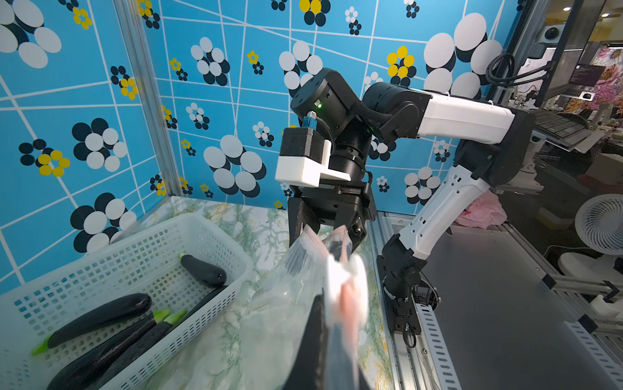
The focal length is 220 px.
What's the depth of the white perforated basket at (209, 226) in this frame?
I'd estimate 53.6 centimeters.
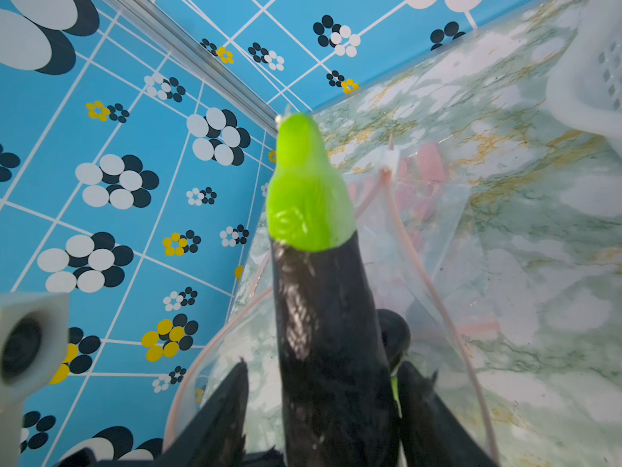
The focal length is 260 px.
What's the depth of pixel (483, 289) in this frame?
I'd estimate 25.1 centimeters.
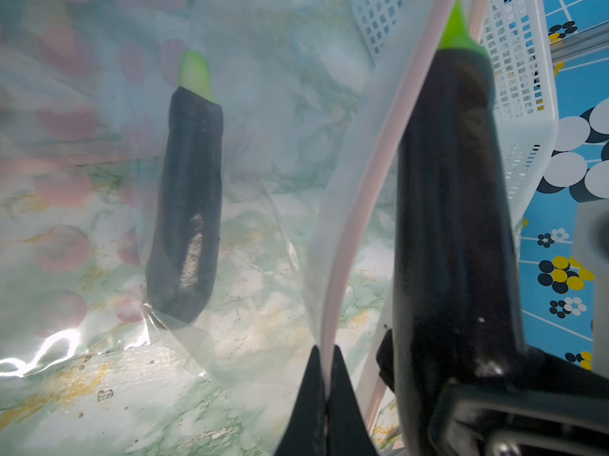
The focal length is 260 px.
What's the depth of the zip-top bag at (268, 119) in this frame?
I'd estimate 24.9 centimeters.
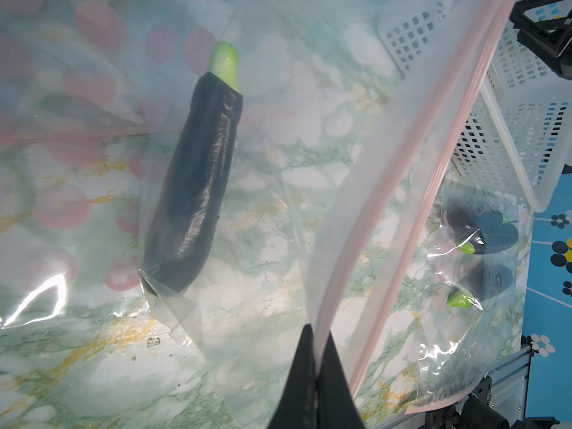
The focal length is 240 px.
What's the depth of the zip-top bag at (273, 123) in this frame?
I'd estimate 23.8 centimeters.
